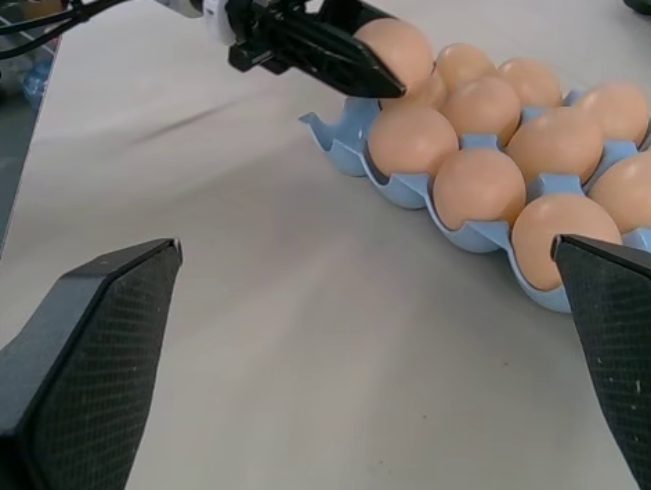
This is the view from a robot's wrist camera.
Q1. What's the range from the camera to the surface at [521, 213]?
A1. 23.2 centimetres

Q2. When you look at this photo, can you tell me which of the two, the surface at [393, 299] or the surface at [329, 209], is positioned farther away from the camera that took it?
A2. The surface at [329, 209]

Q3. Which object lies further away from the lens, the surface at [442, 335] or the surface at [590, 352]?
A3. The surface at [442, 335]

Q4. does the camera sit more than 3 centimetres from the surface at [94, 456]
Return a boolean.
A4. True

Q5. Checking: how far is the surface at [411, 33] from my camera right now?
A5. 27.8 centimetres

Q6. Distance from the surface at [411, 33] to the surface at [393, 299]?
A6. 13.9 centimetres

